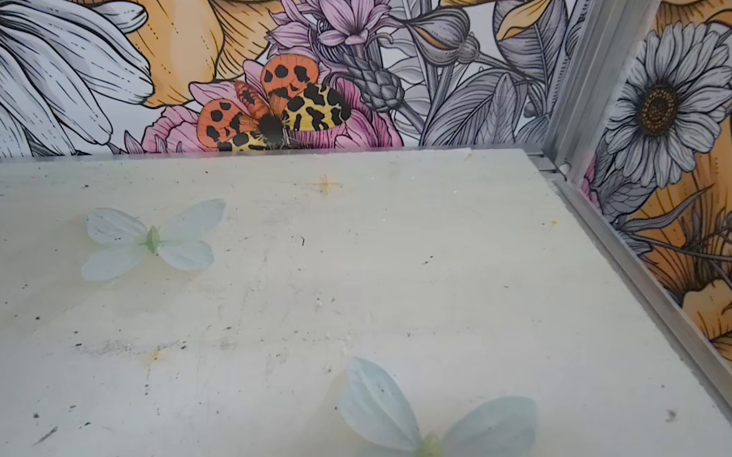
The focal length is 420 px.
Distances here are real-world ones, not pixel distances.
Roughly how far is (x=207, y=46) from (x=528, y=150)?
0.337 m

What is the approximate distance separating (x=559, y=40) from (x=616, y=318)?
10.70 inches

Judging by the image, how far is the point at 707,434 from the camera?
0.707ft

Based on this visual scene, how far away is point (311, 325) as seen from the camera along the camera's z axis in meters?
0.255

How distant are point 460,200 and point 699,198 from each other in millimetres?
179

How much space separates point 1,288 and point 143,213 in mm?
102

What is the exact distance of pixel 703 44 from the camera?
34.3 centimetres

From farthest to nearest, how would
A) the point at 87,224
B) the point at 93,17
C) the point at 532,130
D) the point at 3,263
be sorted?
the point at 532,130 → the point at 93,17 → the point at 87,224 → the point at 3,263

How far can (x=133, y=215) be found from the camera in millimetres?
326

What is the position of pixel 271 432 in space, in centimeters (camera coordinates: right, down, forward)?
(-4.8, 9.7, 20.0)

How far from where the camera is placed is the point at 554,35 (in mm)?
429

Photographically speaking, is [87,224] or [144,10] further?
[144,10]

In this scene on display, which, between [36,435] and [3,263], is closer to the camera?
[36,435]

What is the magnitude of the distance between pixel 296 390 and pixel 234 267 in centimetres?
10.5

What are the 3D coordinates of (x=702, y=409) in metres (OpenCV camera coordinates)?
(0.184, 0.093, 0.227)

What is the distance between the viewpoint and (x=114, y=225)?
12.44 inches

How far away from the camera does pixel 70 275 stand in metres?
0.274

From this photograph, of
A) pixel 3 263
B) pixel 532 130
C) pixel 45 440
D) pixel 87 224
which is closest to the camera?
pixel 45 440

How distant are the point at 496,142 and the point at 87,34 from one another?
15.89 inches

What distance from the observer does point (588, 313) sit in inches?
10.85

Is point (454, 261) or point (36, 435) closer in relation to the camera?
point (36, 435)

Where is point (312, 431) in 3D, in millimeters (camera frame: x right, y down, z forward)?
(-27, 97, 203)

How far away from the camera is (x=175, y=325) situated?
24.8 cm
